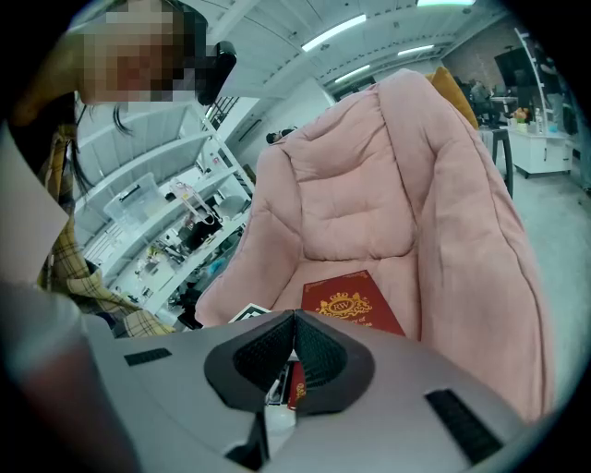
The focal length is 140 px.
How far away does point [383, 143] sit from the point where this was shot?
approx. 29.8 cm
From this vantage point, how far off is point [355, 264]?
approx. 38.7 cm
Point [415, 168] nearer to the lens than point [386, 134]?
yes
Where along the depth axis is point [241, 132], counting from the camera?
approx. 375.3 cm
